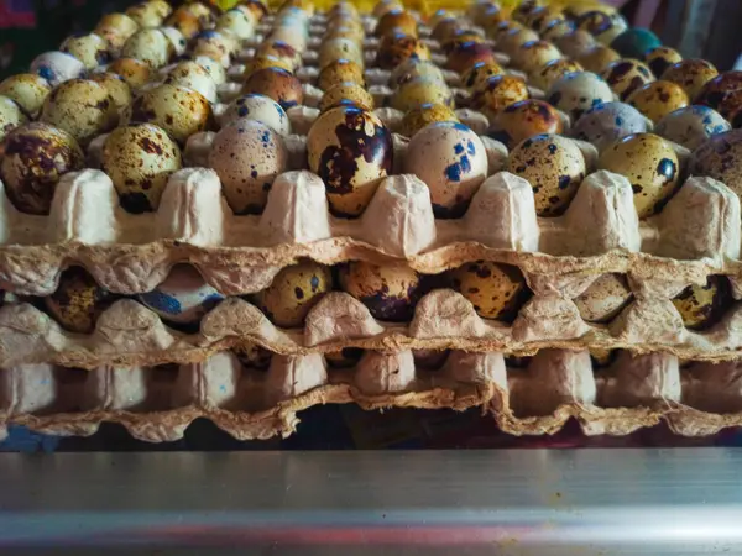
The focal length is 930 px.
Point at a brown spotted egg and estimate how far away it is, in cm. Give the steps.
Position in the image: (349, 156)
Edges: (346, 106), (354, 215)
Size in pixels = √((354 − 346)² + (215 − 106)²) = 109 px
Real size ≈ 3.2 cm
Distance from the camera = focal length × real size / size in pixels = 930 × 3.2 / 109 = 27.3 cm
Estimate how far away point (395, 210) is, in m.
0.26
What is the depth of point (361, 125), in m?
0.27
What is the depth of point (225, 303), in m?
0.28
